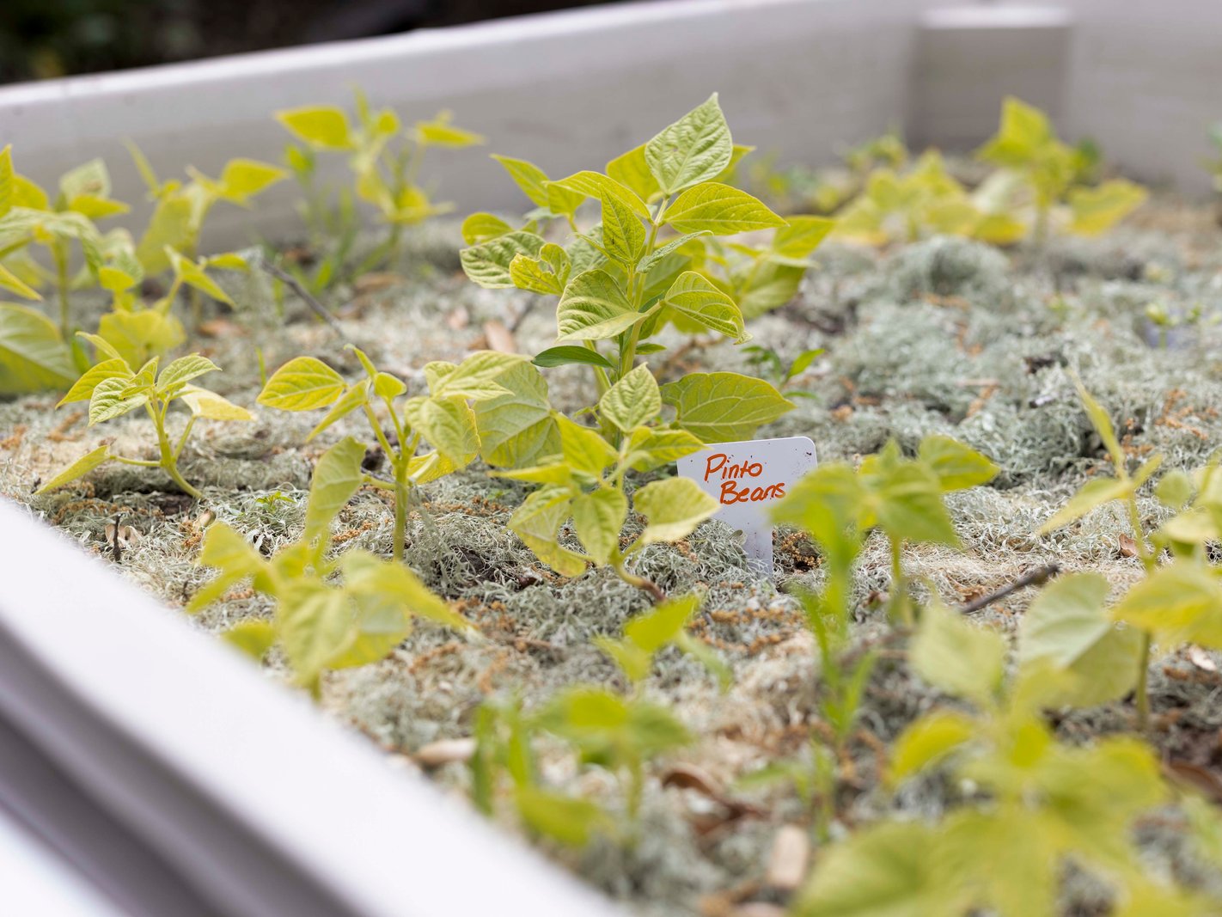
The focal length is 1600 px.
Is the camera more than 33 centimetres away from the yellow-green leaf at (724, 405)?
yes
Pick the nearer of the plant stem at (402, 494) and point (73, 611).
point (73, 611)
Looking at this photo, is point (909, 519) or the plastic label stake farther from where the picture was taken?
the plastic label stake
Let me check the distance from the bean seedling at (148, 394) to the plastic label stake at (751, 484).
27.6 centimetres
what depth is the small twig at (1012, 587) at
65.2 centimetres
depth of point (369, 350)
95.7 centimetres
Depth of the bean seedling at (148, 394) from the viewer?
71.3 centimetres
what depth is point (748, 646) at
66.3 centimetres
